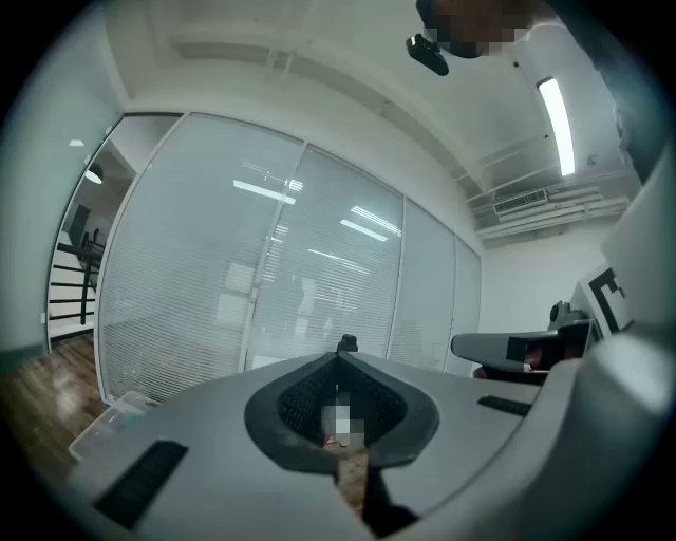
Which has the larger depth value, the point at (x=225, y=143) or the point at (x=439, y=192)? Probably the point at (x=439, y=192).
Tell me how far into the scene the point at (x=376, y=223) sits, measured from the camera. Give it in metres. It's 1.32m away.
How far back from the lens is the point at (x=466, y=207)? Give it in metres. It's about 2.21m away.
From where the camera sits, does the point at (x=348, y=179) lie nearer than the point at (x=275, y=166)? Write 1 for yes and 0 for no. 0
